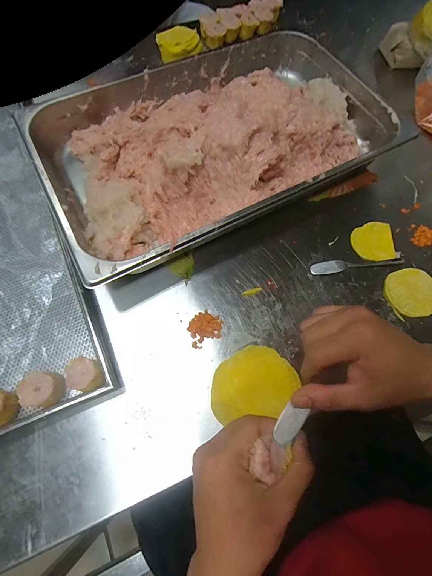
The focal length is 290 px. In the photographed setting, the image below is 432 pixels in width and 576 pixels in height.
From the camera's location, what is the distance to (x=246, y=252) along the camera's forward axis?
1.405 ft

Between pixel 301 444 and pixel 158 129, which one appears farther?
pixel 158 129

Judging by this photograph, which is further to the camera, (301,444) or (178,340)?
(178,340)

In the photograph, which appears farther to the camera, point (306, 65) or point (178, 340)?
point (306, 65)

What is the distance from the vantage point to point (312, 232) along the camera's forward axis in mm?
444

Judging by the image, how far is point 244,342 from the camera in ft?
1.246

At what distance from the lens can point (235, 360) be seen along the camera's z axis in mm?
368

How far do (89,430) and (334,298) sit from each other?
1.169ft

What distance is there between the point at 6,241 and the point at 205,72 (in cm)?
42.8

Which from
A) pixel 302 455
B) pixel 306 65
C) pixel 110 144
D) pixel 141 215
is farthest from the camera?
pixel 306 65

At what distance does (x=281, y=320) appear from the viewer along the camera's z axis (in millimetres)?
392

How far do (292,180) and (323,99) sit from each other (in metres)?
0.188

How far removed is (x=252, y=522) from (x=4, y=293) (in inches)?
15.56

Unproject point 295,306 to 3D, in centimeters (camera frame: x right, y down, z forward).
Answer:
(11.1, 2.5, 40.1)

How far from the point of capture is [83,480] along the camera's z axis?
0.321 metres

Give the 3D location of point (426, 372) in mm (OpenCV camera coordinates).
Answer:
(176, 71, 242)

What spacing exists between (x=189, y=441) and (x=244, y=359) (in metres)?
0.115

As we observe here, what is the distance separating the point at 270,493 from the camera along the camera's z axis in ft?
0.697

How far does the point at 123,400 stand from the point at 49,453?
0.316ft

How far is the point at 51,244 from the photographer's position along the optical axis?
0.415m

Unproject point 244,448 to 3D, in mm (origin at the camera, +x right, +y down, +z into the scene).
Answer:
(22, 123, 221)

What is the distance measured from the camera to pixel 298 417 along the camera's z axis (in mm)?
242

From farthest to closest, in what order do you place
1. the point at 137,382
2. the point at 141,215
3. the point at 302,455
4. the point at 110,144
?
1. the point at 110,144
2. the point at 141,215
3. the point at 137,382
4. the point at 302,455
